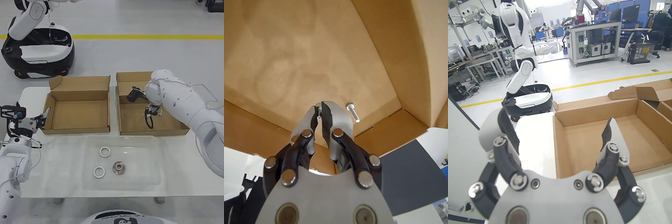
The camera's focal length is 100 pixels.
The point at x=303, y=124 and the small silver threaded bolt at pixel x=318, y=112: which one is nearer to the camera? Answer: point at x=303, y=124
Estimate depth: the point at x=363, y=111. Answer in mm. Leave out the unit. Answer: 206
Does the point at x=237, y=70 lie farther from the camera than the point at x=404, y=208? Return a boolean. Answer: False
